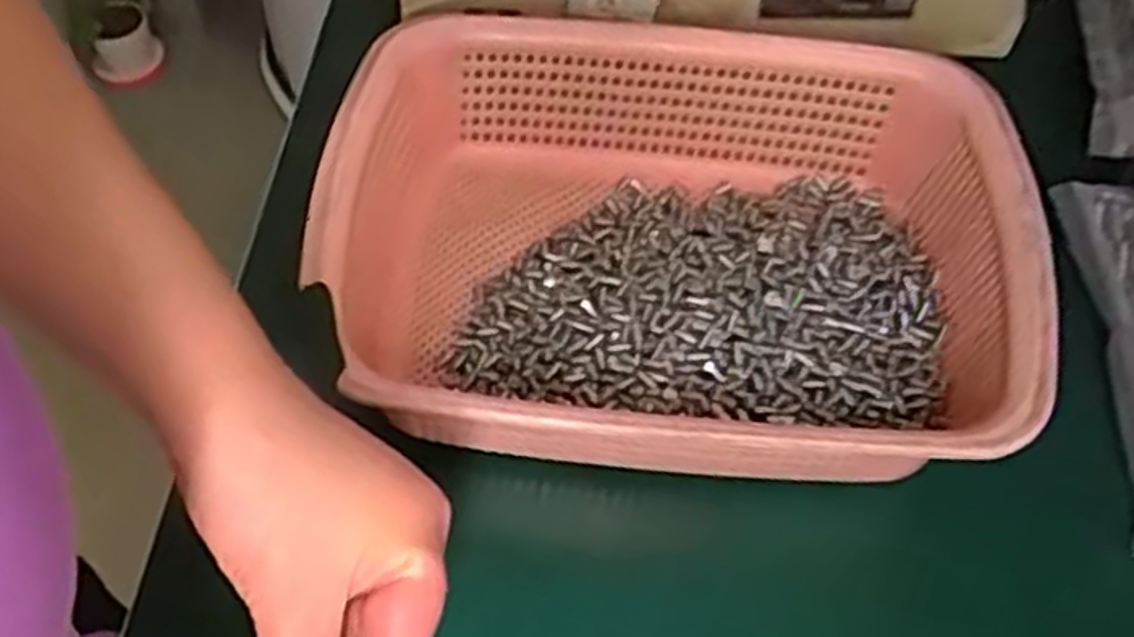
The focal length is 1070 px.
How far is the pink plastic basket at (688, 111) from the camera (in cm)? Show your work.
Endpoints: (304, 225), (1058, 292)
True span: about 33.8 cm
Span in pixels = sqrt((1058 - 304)^2 + (292 - 225)^2) = 757 px
Distance from the camera = focal length * true span / span in pixels = 1070 * 33.8 / 757 = 47.8 cm
